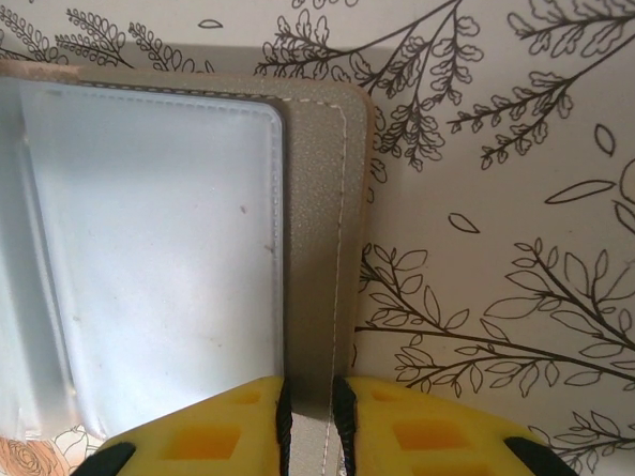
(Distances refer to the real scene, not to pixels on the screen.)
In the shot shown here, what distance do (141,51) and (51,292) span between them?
66 mm

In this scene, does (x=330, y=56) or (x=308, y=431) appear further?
(x=308, y=431)

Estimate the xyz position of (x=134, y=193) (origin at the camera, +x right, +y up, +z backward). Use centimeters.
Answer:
(-3.9, 1.0, -8.8)

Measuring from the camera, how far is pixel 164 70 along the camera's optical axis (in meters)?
0.08

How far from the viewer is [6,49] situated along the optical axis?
0.306ft

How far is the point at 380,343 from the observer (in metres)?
0.09

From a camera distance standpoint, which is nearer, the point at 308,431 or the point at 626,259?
the point at 626,259

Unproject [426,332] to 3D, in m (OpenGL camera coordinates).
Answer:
(0.021, -0.018, -0.082)

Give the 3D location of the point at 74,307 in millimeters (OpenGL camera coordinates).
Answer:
(-63, -18, -106)

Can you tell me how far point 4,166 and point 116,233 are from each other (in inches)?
1.22

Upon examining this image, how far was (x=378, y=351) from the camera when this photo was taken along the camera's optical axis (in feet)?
0.29

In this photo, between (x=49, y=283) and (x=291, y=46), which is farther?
(x=49, y=283)

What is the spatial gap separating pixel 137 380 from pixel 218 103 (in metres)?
0.07

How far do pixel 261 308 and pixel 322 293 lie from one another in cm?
1.4

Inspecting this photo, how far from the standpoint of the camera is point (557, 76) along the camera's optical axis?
2.42 inches

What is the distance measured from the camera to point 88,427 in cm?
12.4

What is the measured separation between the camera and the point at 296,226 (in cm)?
8.0

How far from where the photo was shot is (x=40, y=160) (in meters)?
0.09

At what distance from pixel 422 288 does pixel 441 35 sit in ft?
0.14

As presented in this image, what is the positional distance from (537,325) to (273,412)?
1.94 inches

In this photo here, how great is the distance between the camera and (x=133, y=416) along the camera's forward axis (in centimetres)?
11.4
